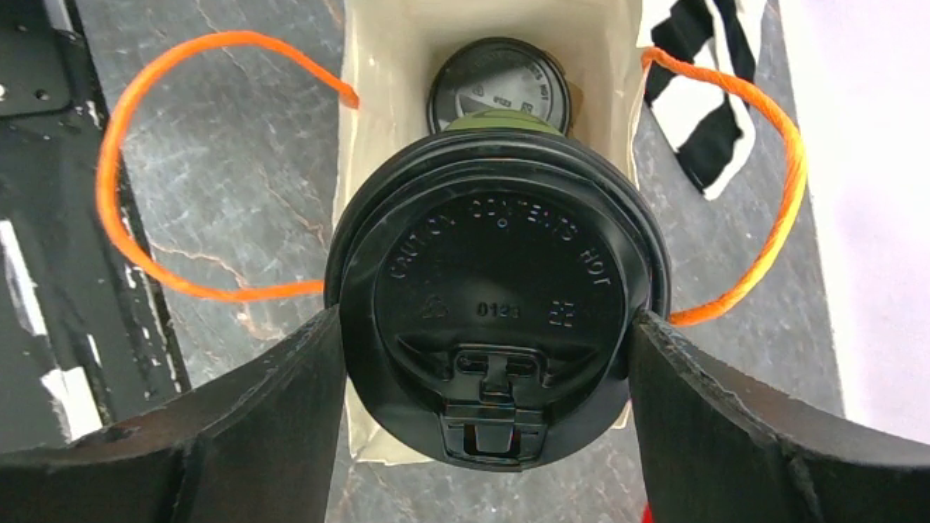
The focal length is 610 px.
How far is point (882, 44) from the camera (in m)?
0.664
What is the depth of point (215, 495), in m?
0.073
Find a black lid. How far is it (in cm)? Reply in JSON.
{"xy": [499, 262], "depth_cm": 14.0}
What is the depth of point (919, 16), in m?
0.630
